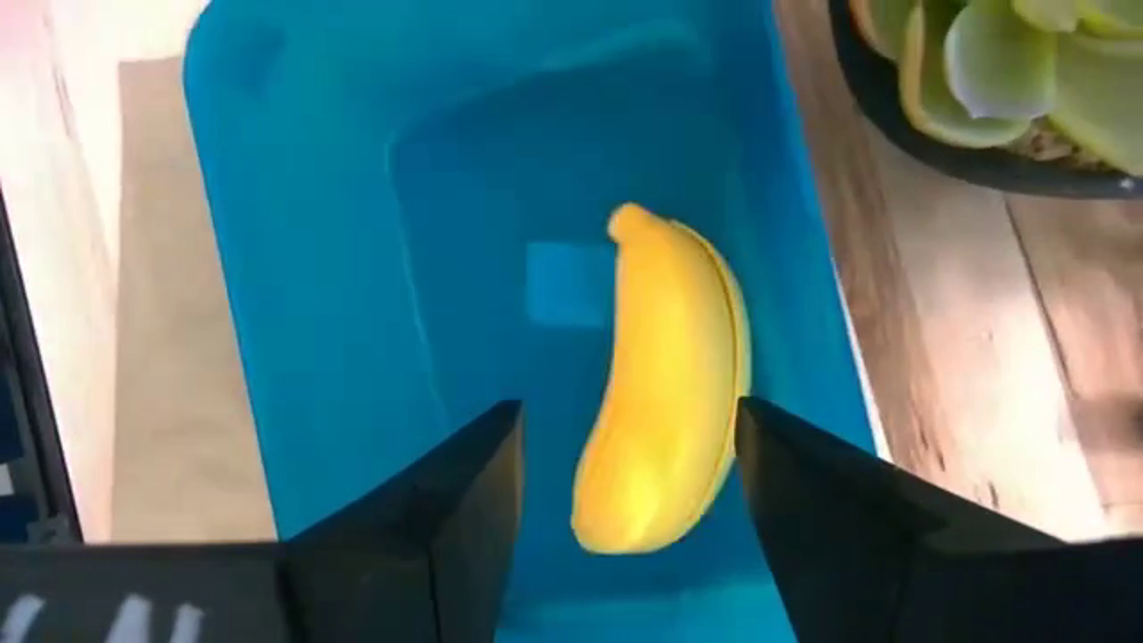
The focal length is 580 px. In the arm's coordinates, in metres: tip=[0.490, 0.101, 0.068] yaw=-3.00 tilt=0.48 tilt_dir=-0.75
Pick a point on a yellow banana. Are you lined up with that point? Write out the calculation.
Yellow banana: at (665, 384)
Where the gripper would land: (669, 403)
Gap right in the image: about 0.000 m
Gap up in the image: about 0.004 m
Image right, in the arm's axes = (cos(yaw), sin(yaw)) = (cos(-3.00), sin(-3.00)) = (-0.990, -0.141)
Image up, in the arm's axes = (-sin(yaw), cos(yaw)) = (0.141, -0.990)
Move = gap right * image right + gap up * image up = 0.000 * (-0.990, -0.141) + 0.004 * (0.141, -0.990) = (0.001, -0.004) m
New position = tip + move = (0.490, 0.101) + (0.001, -0.004) = (0.491, 0.097) m
Length of the move = sqrt(0.001^2 + (-0.004)^2) = 0.004 m
Lined up (within 0.02 m)? 0.004 < 0.02, so yes
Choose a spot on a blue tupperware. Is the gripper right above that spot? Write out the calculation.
Blue tupperware: at (322, 268)
Where the gripper would land: (669, 403)
Gap right in the image: about -0.092 m
Gap up in the image: about 0.034 m
Image right, in the arm's axes = (cos(yaw), sin(yaw)) = (cos(-3.00), sin(-3.00)) = (-0.990, -0.141)
Image up, in the arm's axes = (-sin(yaw), cos(yaw)) = (0.141, -0.990)
Move = gap right * image right + gap up * image up = -0.092 * (-0.990, -0.141) + 0.034 * (0.141, -0.990) = (0.096, -0.021) m
New position = tip + move = (0.490, 0.101) + (0.096, -0.021) = (0.586, 0.080) m
Length of the move = sqrt(0.096^2 + (-0.021)^2) = 0.098 m
Lined up (within 0.02 m)? 0.098 >= 0.02, so no
